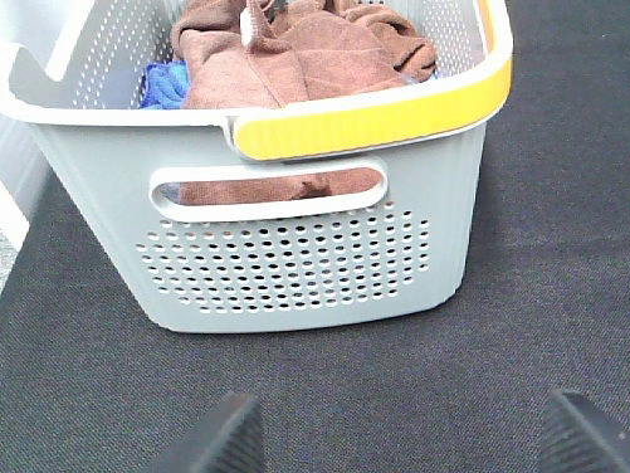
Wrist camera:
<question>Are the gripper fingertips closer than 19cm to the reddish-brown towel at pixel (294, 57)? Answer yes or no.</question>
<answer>no</answer>
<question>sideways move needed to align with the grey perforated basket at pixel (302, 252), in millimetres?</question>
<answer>53mm left</answer>
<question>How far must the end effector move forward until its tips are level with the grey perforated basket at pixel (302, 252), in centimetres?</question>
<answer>25cm</answer>
